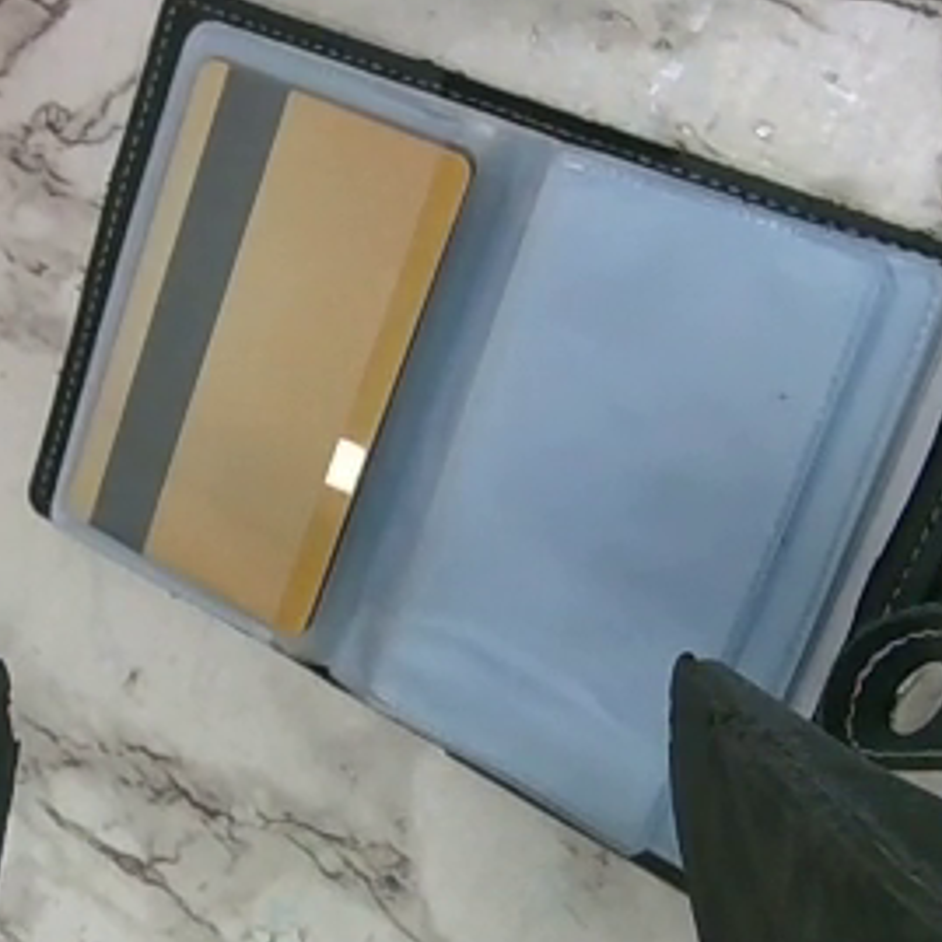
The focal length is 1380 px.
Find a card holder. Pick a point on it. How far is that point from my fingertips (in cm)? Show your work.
Where the fingertips would meet: pixel (335, 694), depth ~ 14.9 cm
Card holder: pixel (499, 400), depth ~ 21.5 cm
Ahead = object depth - fingertip depth = 21.5 - 14.9 = 6.6 cm
Right of the fingertips ~ 2.3 cm
Down from the fingertips ~ -3.7 cm
Distance = sqrt(ahead**2 + right**2 + down**2) = sqrt(6.6**2 + 2.3**2 + (-3.7)**2) = 7.9 cm
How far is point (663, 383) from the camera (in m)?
0.20
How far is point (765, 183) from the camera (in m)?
0.20
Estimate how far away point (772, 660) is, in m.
0.20
